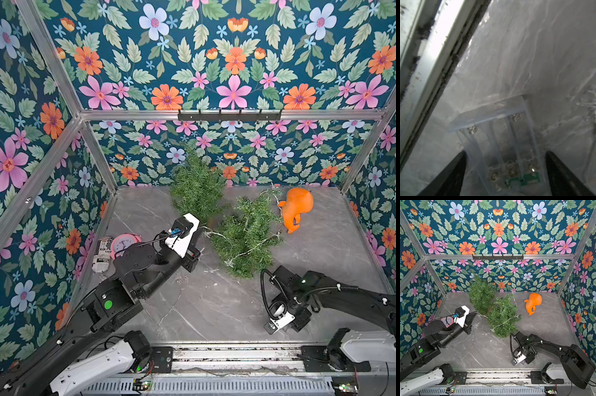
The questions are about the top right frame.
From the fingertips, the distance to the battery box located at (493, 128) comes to 2.9cm.
